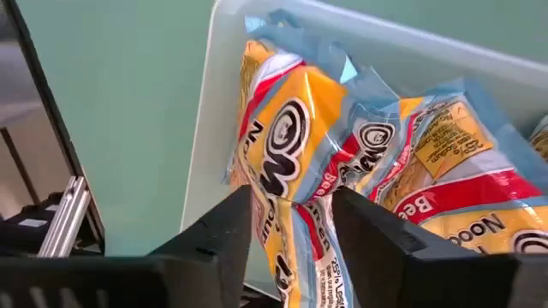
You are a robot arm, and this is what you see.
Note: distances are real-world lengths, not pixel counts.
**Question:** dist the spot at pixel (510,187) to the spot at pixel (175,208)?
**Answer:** Measured point to point, the spot at pixel (510,187) and the spot at pixel (175,208) are 0.265 m apart.

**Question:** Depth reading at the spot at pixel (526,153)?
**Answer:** The estimated depth of the spot at pixel (526,153) from the camera is 0.146 m.

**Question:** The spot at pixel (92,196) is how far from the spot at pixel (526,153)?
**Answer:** Between the spot at pixel (526,153) and the spot at pixel (92,196), the distance is 0.384 m.

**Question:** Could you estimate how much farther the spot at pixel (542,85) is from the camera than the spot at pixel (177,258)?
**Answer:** How much farther the spot at pixel (542,85) is than the spot at pixel (177,258) from the camera: 0.118 m.

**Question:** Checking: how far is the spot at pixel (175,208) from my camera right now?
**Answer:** The spot at pixel (175,208) appears at a camera distance of 0.284 m.

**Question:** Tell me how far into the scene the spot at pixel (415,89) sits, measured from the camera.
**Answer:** In this image, the depth of the spot at pixel (415,89) is roughly 0.178 m.

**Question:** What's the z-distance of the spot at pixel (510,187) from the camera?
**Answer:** The camera is separated from the spot at pixel (510,187) by 0.136 m.

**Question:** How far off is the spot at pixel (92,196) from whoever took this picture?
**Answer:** From where the picture was taken, the spot at pixel (92,196) is about 0.317 m away.

